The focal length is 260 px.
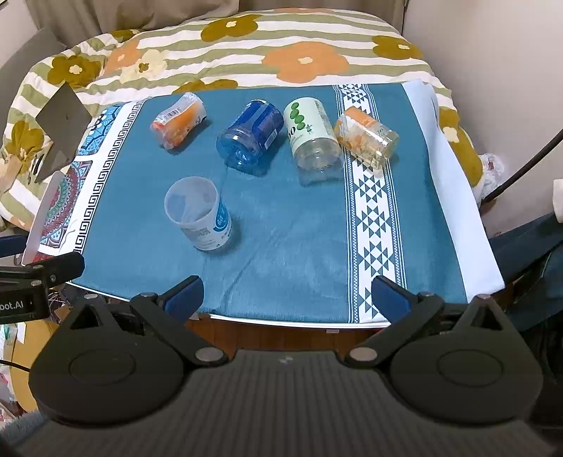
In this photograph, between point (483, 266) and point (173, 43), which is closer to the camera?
point (483, 266)

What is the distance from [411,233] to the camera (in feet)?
1.018

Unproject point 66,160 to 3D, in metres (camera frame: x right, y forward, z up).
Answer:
(-0.737, 0.641, 0.189)

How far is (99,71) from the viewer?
95.1 centimetres

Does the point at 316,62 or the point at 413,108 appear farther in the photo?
the point at 316,62

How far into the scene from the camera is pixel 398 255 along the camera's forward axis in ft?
0.989

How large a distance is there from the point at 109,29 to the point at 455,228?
1928 millimetres

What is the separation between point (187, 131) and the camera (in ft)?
1.269

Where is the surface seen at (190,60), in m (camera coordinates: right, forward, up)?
(-0.376, 0.863, 0.617)

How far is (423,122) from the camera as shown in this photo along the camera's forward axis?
38.6 centimetres

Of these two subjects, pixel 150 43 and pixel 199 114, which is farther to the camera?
pixel 150 43

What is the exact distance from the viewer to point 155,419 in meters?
0.033

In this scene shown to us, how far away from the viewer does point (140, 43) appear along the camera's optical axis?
3.151ft

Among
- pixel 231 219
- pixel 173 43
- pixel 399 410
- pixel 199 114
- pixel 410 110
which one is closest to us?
pixel 399 410

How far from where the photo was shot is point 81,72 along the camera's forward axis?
0.868 m

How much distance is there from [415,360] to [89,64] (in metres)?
1.610

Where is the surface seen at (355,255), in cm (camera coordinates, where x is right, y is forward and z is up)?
(8.4, 30.5, -4.7)

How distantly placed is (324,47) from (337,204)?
792 mm

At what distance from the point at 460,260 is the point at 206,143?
0.393 m

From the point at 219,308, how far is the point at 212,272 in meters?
0.046

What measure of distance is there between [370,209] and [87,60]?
5.136ft

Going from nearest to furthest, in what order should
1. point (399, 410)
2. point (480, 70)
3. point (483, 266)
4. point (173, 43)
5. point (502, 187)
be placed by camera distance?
point (399, 410) < point (483, 266) < point (502, 187) < point (480, 70) < point (173, 43)

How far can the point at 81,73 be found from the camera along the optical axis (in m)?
0.869
